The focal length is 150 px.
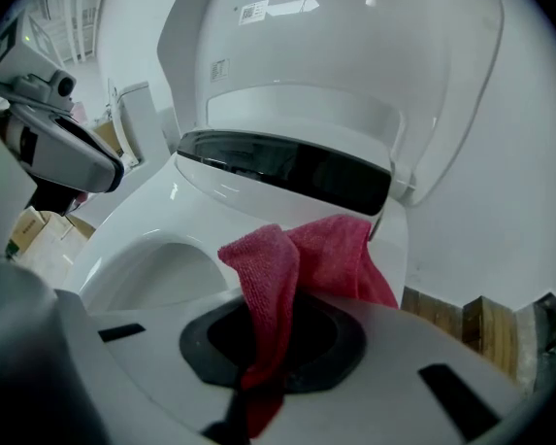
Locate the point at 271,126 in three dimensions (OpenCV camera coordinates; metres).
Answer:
(-0.008, -0.120, 0.162)

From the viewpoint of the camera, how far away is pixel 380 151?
133mm

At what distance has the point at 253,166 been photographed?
13.6cm

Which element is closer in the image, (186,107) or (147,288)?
(186,107)

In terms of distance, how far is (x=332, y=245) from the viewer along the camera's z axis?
106 millimetres

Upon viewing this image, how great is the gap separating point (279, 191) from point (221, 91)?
22.5 cm

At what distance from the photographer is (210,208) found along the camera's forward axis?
16.7cm

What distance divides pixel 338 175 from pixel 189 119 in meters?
0.31

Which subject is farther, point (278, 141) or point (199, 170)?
point (199, 170)

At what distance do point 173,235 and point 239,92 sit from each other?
0.24m

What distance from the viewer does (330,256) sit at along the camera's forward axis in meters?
0.10

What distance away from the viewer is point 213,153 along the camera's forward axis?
159 millimetres

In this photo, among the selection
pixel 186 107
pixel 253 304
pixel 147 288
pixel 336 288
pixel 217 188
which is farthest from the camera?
pixel 147 288

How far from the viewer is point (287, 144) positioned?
12.6 cm

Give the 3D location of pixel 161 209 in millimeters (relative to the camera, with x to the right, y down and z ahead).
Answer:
(-173, -17, 182)

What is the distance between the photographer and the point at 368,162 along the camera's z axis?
0.355 feet

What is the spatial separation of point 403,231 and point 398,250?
17mm

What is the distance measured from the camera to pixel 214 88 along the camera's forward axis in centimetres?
18.7

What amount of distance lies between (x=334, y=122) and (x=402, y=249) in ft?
0.57

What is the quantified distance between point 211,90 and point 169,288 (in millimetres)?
424

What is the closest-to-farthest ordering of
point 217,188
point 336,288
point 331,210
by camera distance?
point 336,288
point 331,210
point 217,188

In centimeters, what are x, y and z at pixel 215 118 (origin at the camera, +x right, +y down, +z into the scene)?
(-11.9, -20.0, 22.9)

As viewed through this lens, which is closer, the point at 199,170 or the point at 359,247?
the point at 359,247
